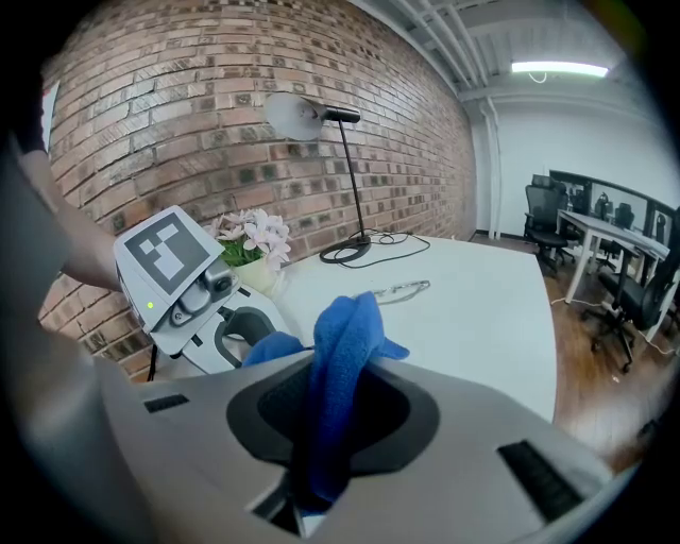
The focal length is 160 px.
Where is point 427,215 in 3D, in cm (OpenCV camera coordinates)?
(65.8, -40.7, 105.6)

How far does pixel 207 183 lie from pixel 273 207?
0.636ft

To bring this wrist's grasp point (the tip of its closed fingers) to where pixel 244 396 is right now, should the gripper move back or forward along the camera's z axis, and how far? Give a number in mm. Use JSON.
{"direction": "back", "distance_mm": 59}

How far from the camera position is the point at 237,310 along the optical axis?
146mm

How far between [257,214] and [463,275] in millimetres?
456

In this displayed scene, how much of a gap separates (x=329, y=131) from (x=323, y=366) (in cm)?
67.9

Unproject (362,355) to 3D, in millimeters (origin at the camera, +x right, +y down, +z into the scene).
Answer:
(14, 48, 83)

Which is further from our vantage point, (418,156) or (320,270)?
(418,156)

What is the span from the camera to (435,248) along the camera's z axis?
432mm

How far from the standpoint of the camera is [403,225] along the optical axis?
87.5cm

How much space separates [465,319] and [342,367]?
205mm

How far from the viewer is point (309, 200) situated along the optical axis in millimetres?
501

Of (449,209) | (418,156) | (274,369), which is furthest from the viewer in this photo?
(449,209)

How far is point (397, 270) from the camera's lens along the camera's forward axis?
0.351m

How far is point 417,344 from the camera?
0.171 m

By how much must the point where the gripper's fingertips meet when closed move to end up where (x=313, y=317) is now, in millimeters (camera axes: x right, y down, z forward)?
(-33, 23, 148)

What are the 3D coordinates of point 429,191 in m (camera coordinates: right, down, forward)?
(0.672, -0.579, 1.014)

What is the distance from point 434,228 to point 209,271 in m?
1.428

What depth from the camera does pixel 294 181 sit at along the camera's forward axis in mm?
454

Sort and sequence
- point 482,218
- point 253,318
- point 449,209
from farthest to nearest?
point 482,218, point 449,209, point 253,318

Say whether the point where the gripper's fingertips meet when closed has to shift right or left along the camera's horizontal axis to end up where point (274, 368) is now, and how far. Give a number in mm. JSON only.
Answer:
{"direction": "left", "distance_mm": 27}

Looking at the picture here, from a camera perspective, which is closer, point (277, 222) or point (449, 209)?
point (277, 222)

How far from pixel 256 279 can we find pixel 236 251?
3.20 inches

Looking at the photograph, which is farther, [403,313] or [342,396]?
[403,313]

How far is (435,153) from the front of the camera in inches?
38.75

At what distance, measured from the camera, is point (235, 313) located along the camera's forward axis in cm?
14.5

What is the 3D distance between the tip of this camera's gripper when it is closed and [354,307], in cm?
3.3
